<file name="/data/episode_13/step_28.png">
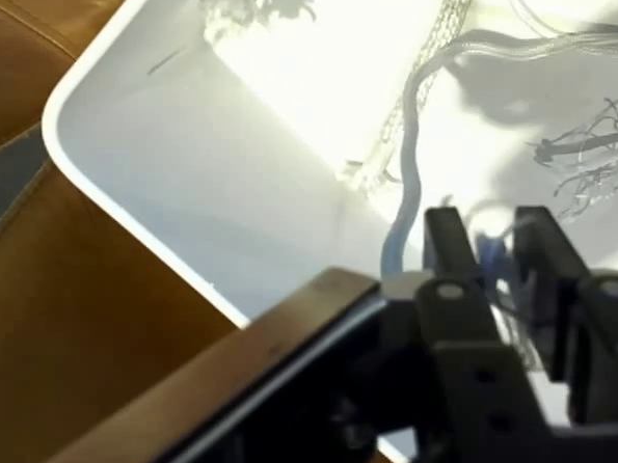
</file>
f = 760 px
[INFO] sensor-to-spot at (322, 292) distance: 0.124 meters.
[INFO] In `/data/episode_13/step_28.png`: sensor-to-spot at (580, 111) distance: 0.406 meters.
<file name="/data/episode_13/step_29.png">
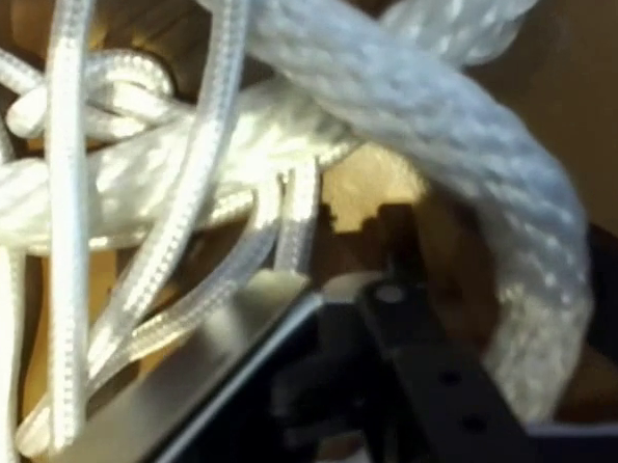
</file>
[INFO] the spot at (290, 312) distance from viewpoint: 0.123 meters.
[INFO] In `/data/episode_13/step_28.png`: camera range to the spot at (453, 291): 0.130 meters.
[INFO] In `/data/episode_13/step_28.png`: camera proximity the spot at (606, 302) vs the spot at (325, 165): The spot at (606, 302).
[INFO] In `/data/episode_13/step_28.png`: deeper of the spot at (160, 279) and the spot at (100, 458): The spot at (160, 279).
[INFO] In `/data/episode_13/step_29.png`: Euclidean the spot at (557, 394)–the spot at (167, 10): 0.111 meters.
